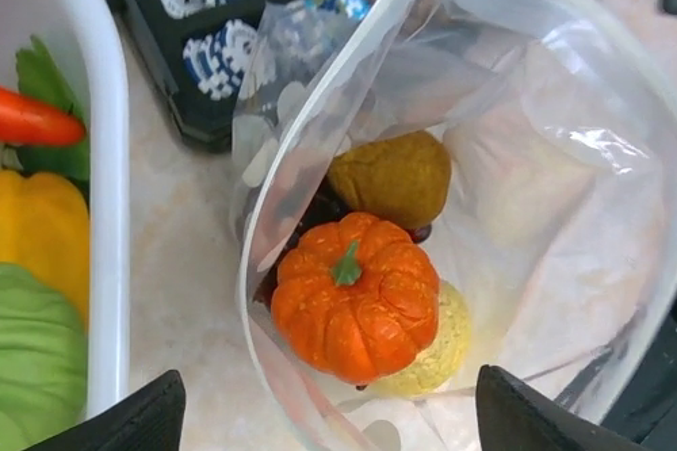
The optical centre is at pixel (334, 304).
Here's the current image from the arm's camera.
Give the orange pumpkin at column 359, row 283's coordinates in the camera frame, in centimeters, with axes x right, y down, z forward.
(1.1, -0.9, 26.3)
